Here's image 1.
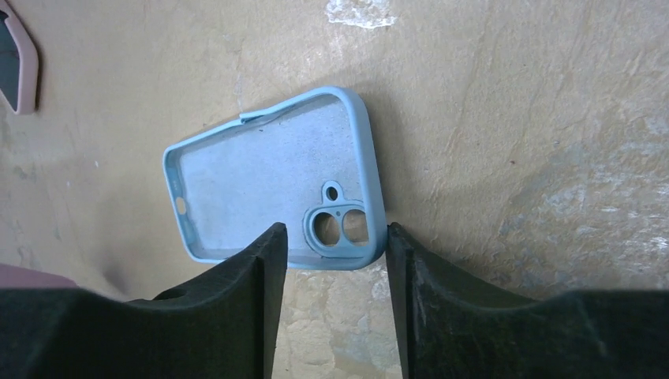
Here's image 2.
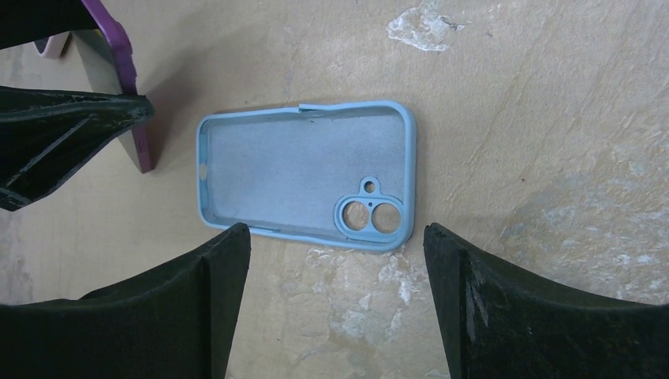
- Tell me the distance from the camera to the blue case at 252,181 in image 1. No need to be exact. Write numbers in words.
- nineteen centimetres
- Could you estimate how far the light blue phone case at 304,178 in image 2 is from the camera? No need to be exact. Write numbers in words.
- twenty centimetres
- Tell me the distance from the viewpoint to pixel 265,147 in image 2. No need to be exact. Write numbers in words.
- twenty-two centimetres
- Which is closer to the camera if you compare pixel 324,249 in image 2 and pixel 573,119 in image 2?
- pixel 573,119 in image 2
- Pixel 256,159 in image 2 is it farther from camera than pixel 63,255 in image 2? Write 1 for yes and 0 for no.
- 0
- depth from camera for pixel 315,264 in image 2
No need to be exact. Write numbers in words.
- twenty-one centimetres
